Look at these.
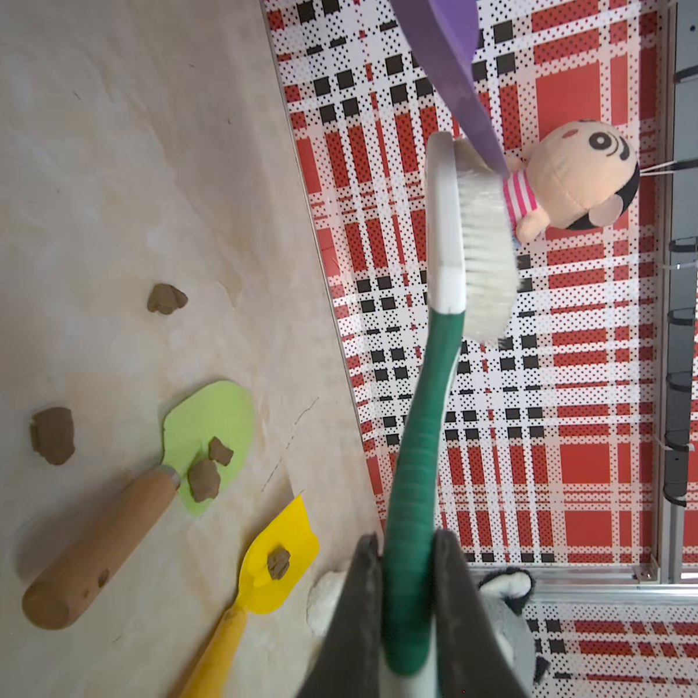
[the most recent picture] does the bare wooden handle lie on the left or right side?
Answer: Left
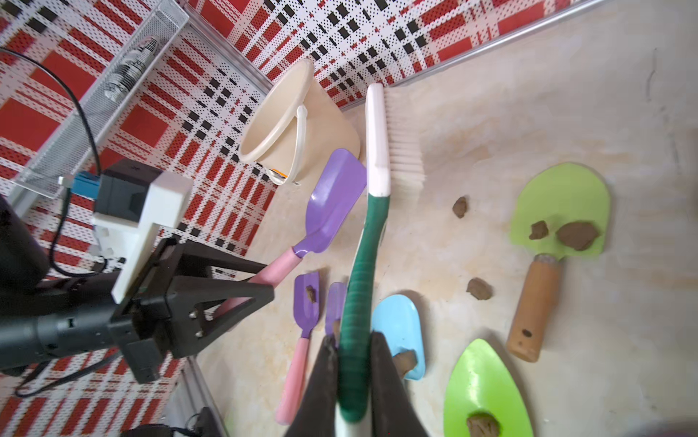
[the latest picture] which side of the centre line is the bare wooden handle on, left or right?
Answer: Right
